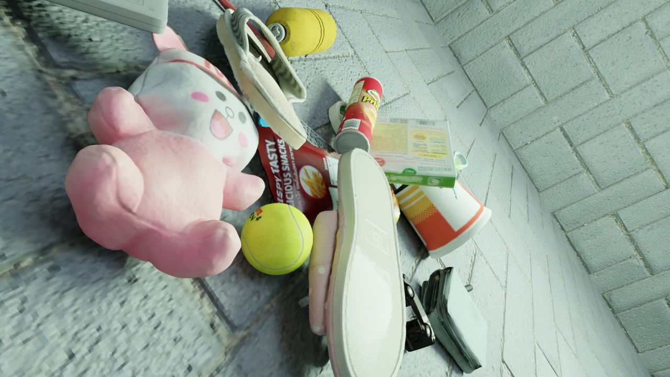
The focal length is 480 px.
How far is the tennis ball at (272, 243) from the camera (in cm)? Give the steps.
Endpoints: (240, 238), (313, 239)
Physical span ≈ 6.6 cm
Apparent span = √((313 − 240)² + (239 − 238)²) = 73 px
Distance from the camera = focal length × physical span ÷ apparent span = 480 × 6.6 ÷ 73 = 43.4 cm
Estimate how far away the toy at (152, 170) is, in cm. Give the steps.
Endpoints: (88, 112), (265, 187)
Physical span ≈ 15.4 cm
Apparent span = √((265 − 88)² + (187 − 112)²) = 192 px
Distance from the camera = focal length × physical span ÷ apparent span = 480 × 15.4 ÷ 192 = 38.5 cm
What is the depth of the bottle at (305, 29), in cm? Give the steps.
Endpoints: (266, 24), (336, 24)
Physical span ≈ 10.7 cm
Apparent span = 336 − 266 = 70 px
Distance from the camera = focal length × physical span ÷ apparent span = 480 × 10.7 ÷ 70 = 73.4 cm
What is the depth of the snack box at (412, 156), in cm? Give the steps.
Endpoints: (368, 152), (453, 152)
Physical span ≈ 13.1 cm
Apparent span = 453 − 368 = 85 px
Distance from the camera = focal length × physical span ÷ apparent span = 480 × 13.1 ÷ 85 = 74.0 cm
